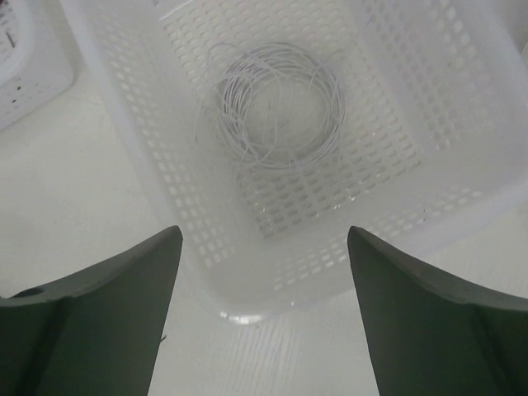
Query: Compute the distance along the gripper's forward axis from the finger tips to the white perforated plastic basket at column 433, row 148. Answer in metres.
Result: 0.143 m.
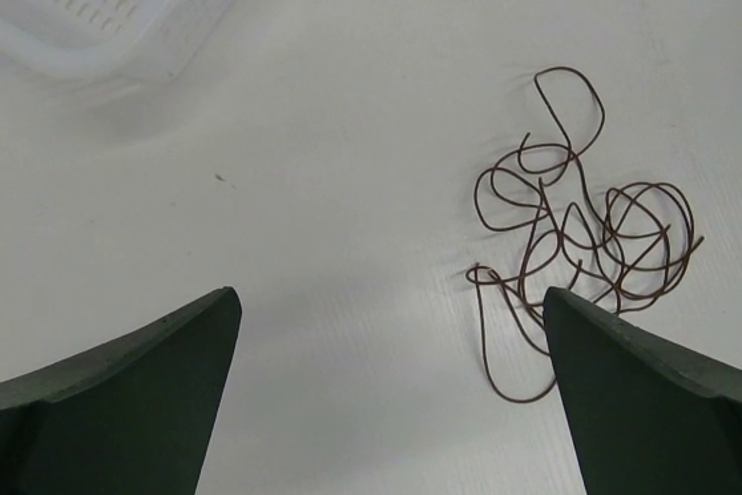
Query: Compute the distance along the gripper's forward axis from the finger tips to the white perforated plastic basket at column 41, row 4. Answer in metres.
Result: 0.263 m.
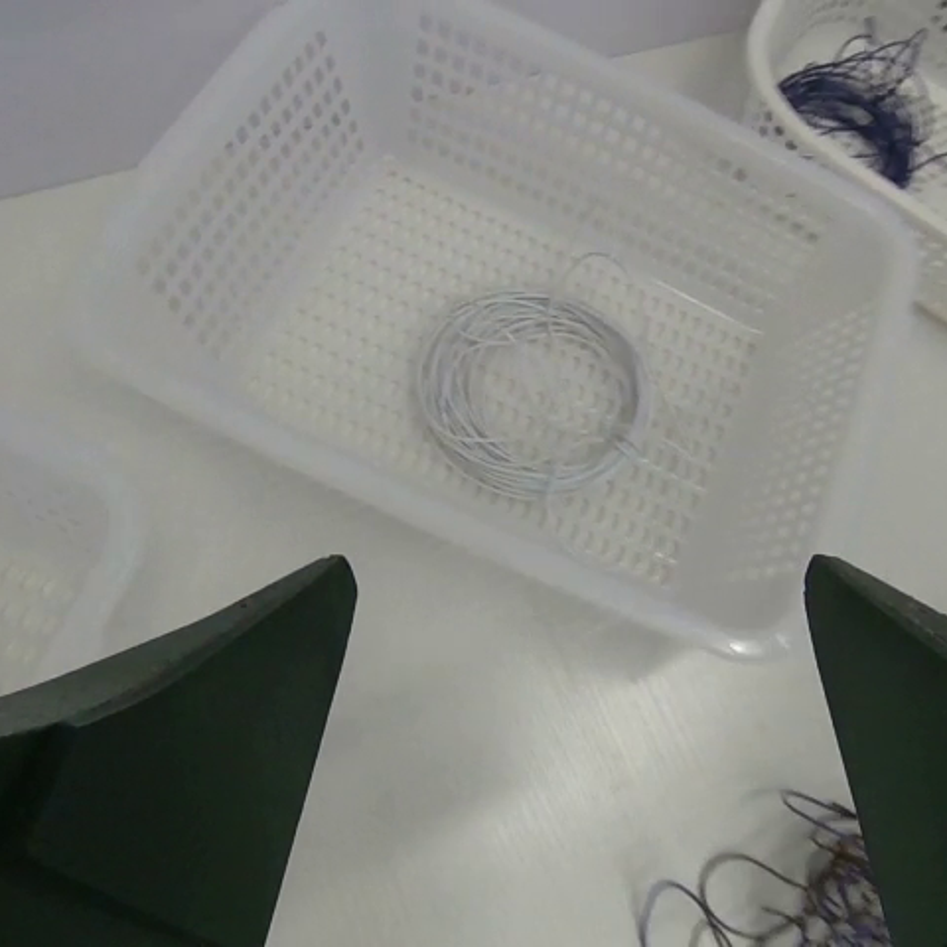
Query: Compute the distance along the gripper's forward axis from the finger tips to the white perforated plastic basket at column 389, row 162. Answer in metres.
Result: 0.376 m.
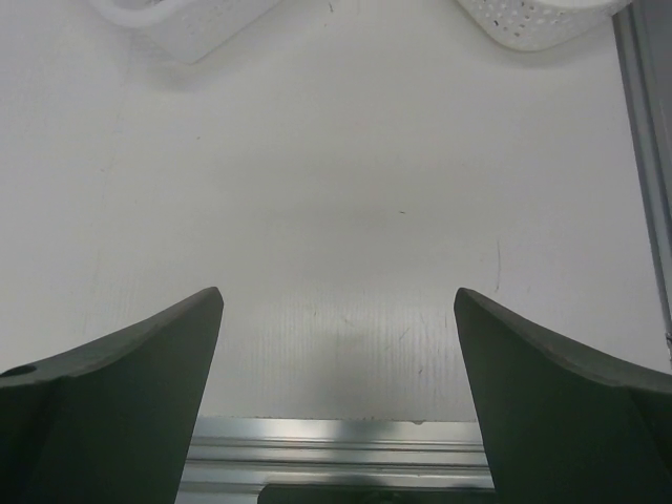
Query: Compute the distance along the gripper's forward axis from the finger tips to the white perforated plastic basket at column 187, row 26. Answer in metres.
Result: 0.301 m.
